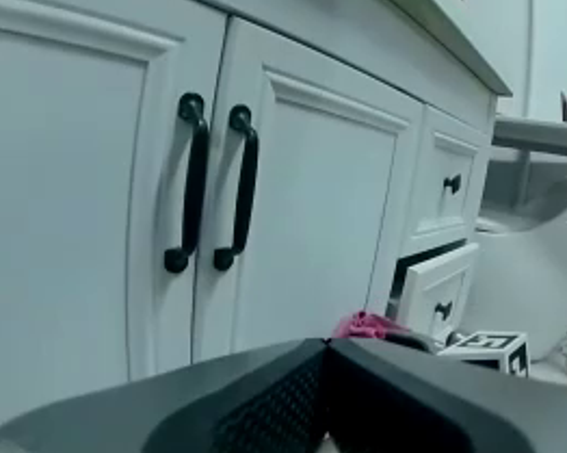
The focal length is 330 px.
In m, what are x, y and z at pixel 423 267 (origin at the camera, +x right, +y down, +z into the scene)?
(0.196, 0.062, 0.442)

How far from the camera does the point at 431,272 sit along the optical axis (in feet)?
1.484

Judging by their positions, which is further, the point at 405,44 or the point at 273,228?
the point at 405,44

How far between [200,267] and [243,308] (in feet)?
0.205

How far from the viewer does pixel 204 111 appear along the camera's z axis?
212 millimetres

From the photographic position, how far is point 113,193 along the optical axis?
0.635ft

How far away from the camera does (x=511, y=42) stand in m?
1.194

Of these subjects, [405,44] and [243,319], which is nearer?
[243,319]

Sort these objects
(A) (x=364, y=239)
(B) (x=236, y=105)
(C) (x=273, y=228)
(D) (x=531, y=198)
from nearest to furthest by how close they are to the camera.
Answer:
1. (B) (x=236, y=105)
2. (C) (x=273, y=228)
3. (A) (x=364, y=239)
4. (D) (x=531, y=198)

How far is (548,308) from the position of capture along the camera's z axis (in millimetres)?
774

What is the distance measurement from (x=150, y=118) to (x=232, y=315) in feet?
0.558

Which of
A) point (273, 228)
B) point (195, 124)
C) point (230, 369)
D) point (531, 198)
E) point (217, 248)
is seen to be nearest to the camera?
point (230, 369)

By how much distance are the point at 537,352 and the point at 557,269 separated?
0.255 metres

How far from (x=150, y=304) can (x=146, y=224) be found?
59 millimetres

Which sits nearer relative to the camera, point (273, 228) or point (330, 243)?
point (273, 228)

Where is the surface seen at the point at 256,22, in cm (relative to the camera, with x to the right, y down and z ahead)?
(-2.3, -15.0, 21.3)

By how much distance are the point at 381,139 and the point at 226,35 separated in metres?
0.215

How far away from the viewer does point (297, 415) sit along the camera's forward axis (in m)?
0.095

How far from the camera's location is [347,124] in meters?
0.306

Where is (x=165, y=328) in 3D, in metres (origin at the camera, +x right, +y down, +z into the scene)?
(-0.087, 0.077, 0.240)

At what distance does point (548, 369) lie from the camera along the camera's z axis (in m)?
0.773

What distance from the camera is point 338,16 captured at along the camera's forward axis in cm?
25.4

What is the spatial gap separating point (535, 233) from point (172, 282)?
90.2 cm
